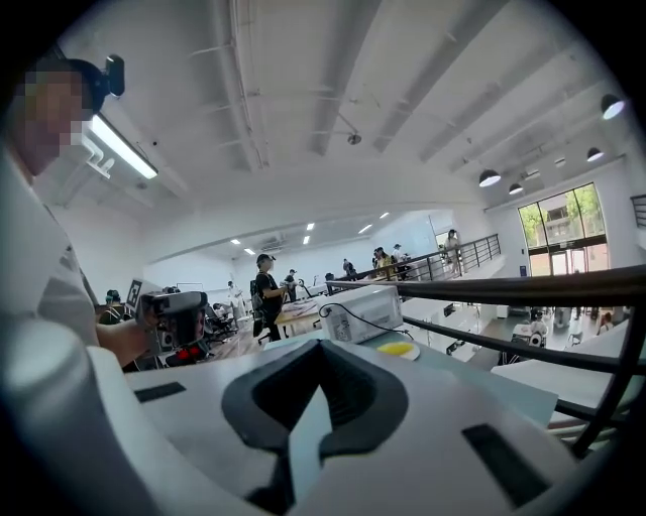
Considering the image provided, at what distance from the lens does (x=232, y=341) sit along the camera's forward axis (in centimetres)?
302.6

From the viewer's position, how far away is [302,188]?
2.48 metres

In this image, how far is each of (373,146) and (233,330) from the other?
219.46 inches

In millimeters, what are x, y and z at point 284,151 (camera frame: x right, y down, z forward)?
(-687, -1912, 2296)

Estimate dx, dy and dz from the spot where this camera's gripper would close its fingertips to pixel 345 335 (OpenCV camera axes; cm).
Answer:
(11.0, 29.0, 54.8)

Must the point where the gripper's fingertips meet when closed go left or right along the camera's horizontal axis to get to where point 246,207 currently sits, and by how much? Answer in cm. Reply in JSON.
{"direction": "left", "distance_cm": 124.4}

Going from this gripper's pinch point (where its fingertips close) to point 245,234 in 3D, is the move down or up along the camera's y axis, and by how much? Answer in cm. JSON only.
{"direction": "up", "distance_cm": 47.1}

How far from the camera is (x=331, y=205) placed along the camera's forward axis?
8.400ft

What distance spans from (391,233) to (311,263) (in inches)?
116.30

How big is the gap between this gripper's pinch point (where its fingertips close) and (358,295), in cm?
64.6

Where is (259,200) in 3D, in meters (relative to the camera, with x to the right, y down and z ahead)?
(-1.047, -1.000, 2.314)

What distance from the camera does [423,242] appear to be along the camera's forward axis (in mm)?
4695

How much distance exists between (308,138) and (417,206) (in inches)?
107.20

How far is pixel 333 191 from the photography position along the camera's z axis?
8.498 ft

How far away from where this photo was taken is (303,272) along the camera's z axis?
480.2 centimetres

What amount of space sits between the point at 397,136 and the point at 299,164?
2.10m

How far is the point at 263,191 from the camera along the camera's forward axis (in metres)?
2.33

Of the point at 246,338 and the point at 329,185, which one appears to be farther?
the point at 246,338

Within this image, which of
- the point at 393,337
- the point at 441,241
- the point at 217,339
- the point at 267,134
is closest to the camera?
the point at 393,337

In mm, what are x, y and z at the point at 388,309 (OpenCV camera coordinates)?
(311, 238, 681)

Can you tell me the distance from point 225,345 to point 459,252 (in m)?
6.46

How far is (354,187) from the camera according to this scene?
8.824 ft

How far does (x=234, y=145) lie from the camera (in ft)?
5.79

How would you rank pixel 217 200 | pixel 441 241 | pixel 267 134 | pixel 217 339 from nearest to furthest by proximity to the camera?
pixel 267 134, pixel 217 200, pixel 217 339, pixel 441 241

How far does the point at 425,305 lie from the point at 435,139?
374.8 centimetres

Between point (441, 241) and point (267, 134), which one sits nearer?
point (267, 134)

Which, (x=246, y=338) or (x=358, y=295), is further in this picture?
(x=246, y=338)
